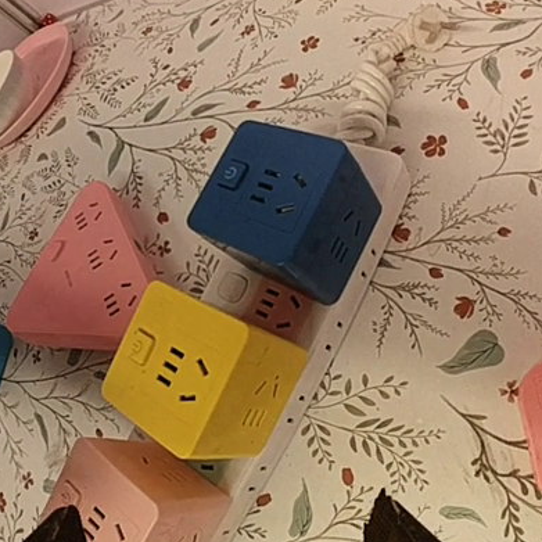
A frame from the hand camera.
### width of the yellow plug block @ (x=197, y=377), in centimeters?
Just about 8.0 cm.

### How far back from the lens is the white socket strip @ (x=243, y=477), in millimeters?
It's roughly 222 mm from the lens.

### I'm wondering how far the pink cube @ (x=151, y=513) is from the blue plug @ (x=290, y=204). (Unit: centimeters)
Estimated: 13.6 cm.

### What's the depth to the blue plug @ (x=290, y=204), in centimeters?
18.5 cm, roughly.

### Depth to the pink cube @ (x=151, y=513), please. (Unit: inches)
The camera is 6.8 in from the pink cube @ (x=151, y=513).

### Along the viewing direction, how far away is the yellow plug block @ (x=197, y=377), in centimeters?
I'd estimate 18.0 cm.

